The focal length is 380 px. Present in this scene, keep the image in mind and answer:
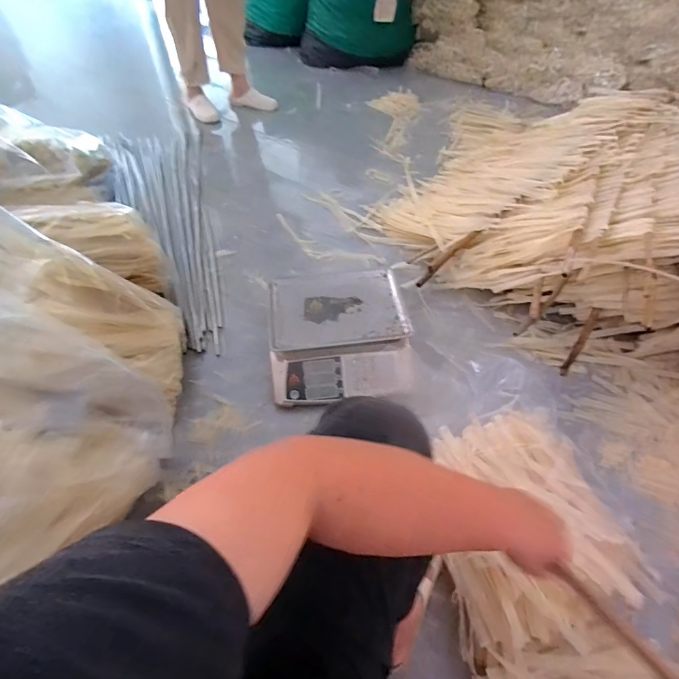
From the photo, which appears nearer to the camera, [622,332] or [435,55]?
[622,332]

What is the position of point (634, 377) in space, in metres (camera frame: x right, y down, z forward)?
(0.747, 0.096, 0.968)

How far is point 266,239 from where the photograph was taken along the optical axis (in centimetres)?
123.6

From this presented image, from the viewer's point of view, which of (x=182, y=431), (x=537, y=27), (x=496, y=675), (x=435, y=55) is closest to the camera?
(x=496, y=675)

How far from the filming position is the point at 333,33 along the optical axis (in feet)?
6.830

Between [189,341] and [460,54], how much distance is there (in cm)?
219.4

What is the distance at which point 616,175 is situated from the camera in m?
1.096

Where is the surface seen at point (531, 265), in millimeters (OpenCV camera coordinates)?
(508, -197, 1010)

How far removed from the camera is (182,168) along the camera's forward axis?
151.4 centimetres

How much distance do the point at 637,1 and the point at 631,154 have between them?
114.8 centimetres

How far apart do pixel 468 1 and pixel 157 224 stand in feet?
6.414

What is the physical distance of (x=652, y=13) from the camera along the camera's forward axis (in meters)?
1.667

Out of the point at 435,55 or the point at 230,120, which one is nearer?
the point at 230,120

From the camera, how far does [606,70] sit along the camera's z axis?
1839mm

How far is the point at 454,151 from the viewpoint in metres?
1.617

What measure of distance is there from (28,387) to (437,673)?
36.09 inches

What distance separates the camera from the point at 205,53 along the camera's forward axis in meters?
1.654

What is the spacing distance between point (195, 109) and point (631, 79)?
2.053m

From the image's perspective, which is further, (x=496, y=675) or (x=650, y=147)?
(x=650, y=147)

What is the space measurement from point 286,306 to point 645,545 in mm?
890

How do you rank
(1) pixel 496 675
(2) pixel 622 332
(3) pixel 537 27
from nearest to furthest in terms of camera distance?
(1) pixel 496 675
(2) pixel 622 332
(3) pixel 537 27

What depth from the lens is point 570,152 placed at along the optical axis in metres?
1.241

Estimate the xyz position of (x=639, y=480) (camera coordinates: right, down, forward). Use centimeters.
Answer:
(63.3, 29.7, 80.6)
